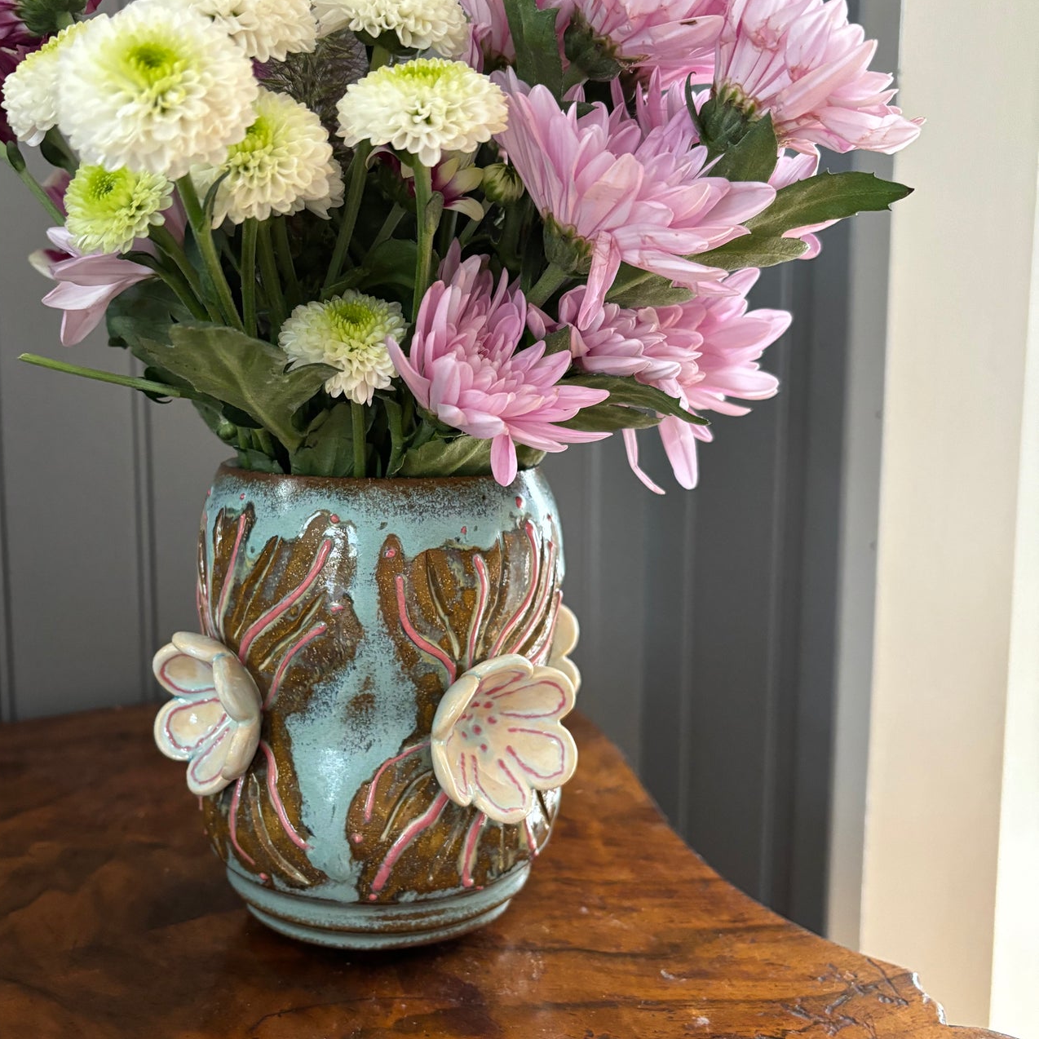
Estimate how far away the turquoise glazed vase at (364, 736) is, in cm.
54.9
